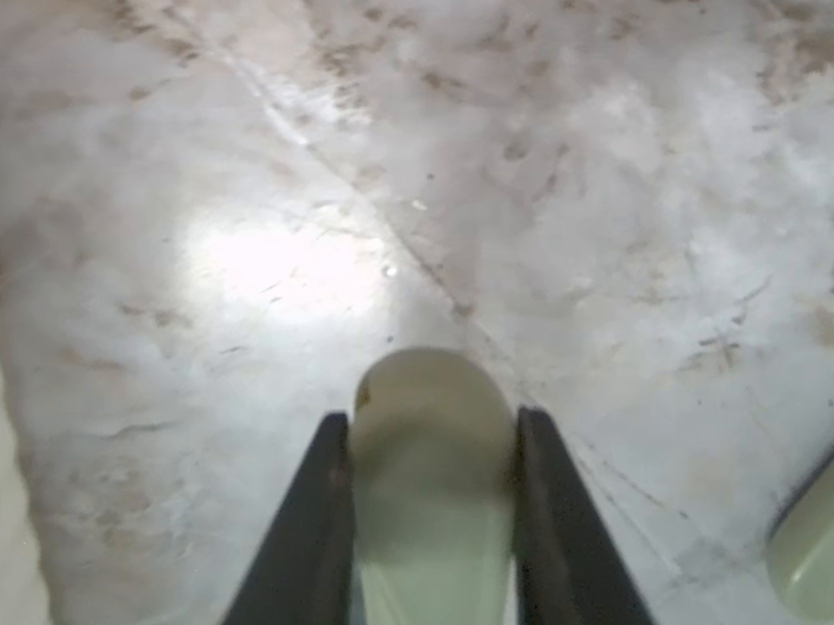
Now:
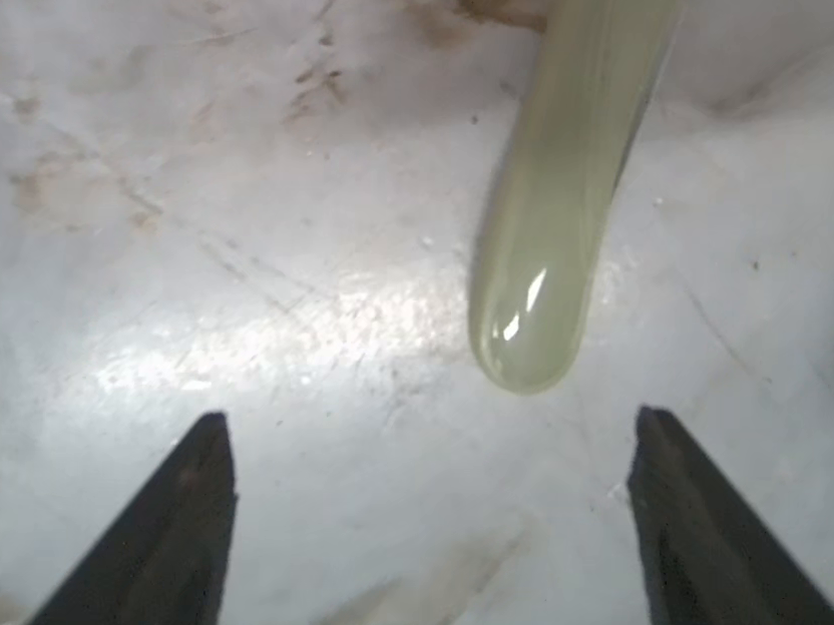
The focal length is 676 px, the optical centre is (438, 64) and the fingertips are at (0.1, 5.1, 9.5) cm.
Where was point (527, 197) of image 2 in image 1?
out of view
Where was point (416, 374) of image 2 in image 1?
[698, 568]
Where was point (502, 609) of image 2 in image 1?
out of view
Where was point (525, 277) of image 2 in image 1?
out of view
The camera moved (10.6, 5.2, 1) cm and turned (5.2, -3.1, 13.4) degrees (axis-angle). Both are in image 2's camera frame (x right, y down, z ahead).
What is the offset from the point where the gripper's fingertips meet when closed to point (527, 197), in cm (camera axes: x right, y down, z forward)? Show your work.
Match in image 1: out of view, so can't triangulate
Depth by eye ≈ 12.5 cm
Right of the camera ≈ 1.6 cm
Down from the camera ≈ 2.3 cm
Offset = (right, down, depth) − fingertips = (1.6, 2.3, 12.5) − (0.1, 5.1, 9.5) = (1.5, -2.8, 3.0) cm
Between the fingers? no
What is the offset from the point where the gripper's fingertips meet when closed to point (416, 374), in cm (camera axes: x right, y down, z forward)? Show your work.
Match in image 1: (698, 568)
Lens distortion: small
With the camera's turn undone = (698, 568) rotated by (-5.2, 3.1, -13.4) degrees = (892, 598)
Parallax in x = 892 − 416 = 476 px
Pixels from centre = 892 − 438 = 454 px
Depth = (focal length × move right − pixels from centre × move ahead) / parallax = (676 × 10.6 − 454 × 1) / 476 = (7165.6 − 454) / 476 = 6711.6 / 476 = 14.1 cm
Right of the camera ≈ -0.5 cm
Down from the camera ≈ 6.0 cm
Offset = (right, down, depth) − fingertips = (-0.5, 6.0, 14.1) − (0.1, 5.1, 9.5) = (-0.6, 0.9, 4.6) cm
Between the fingers? no
